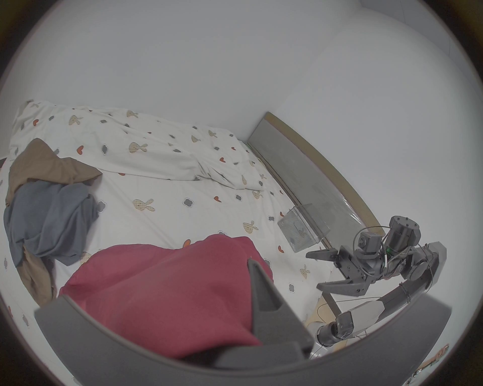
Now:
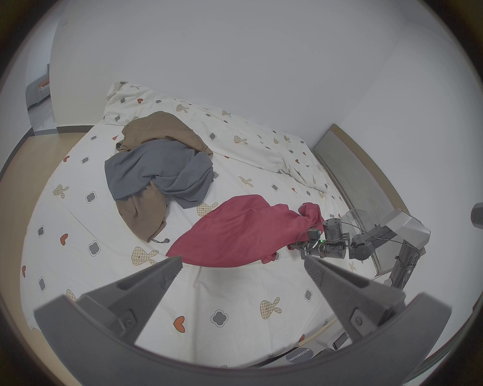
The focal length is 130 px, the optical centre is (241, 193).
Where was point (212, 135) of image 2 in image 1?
[104, 148]
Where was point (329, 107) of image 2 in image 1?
[261, 94]
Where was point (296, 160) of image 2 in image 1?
[221, 159]
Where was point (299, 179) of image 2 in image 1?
[225, 183]
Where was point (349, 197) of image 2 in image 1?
[291, 189]
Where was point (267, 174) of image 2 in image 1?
[179, 185]
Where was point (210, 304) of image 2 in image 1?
out of view
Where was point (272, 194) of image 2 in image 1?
[184, 213]
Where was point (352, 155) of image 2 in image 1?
[289, 144]
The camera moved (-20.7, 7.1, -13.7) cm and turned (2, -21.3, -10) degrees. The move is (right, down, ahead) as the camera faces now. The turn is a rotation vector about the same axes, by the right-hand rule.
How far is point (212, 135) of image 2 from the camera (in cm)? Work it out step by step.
Same point in image 1: (104, 148)
Lens distortion: too large to triangulate
Depth by eye ≈ 70.4 cm
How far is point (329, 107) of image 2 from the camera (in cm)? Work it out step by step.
Same point in image 1: (261, 94)
Lens distortion: too large to triangulate
Depth by eye ≈ 101.9 cm
